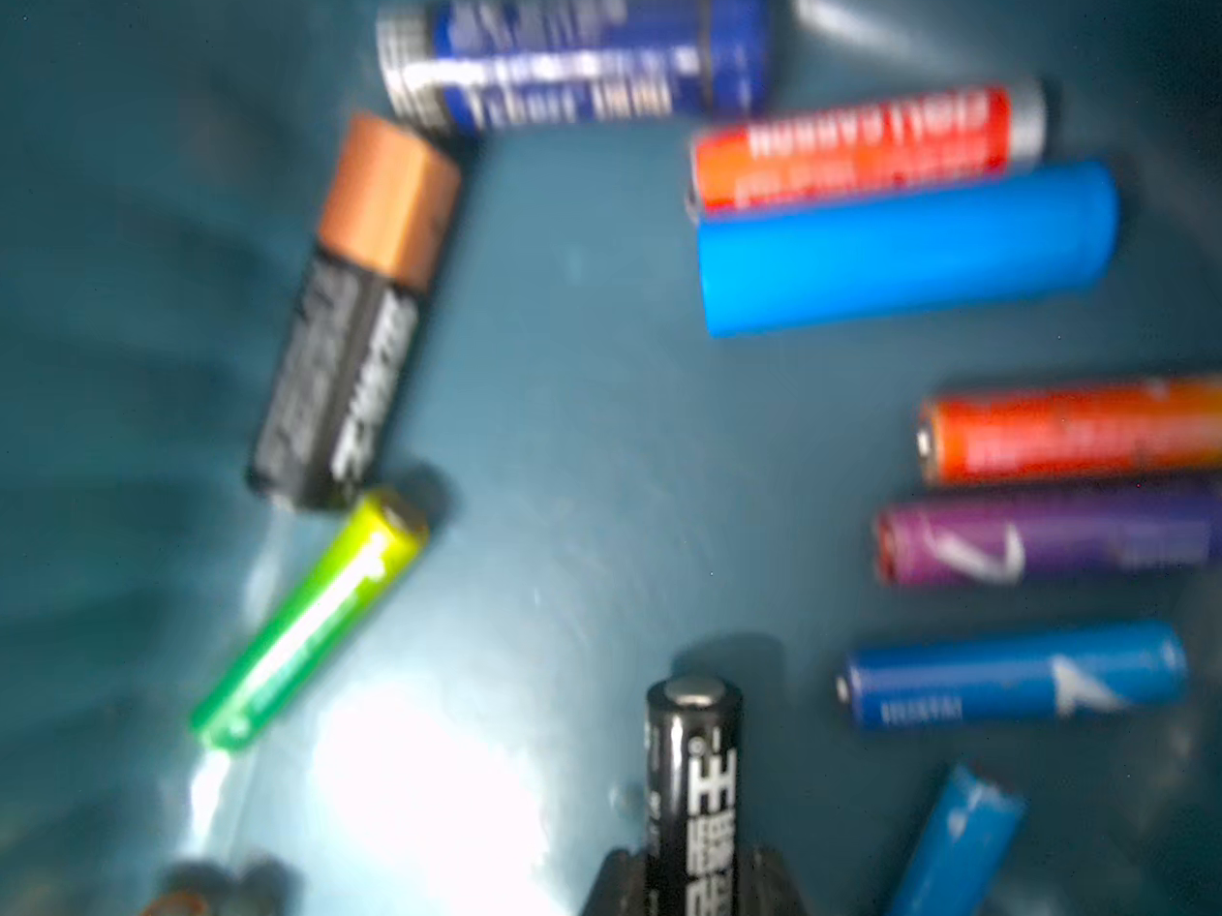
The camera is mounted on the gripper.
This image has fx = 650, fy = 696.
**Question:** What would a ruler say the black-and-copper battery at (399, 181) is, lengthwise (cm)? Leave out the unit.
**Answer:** 4.5

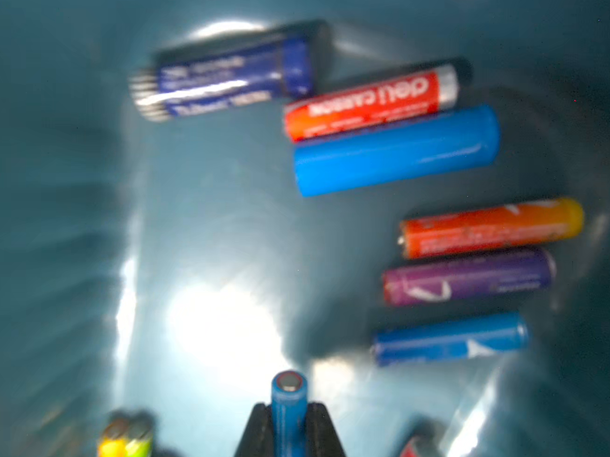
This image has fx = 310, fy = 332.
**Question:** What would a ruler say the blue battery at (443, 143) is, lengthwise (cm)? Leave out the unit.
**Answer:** 5.0

